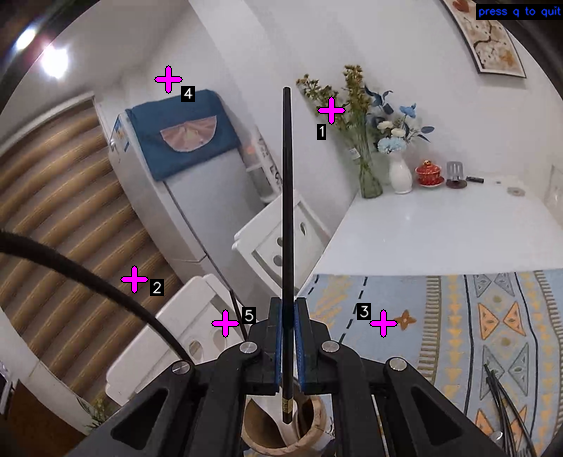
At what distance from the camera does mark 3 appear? 346 mm
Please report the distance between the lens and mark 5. 465 mm
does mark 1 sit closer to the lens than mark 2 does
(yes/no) yes
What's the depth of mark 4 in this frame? 974 mm
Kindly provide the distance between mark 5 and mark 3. 337 mm
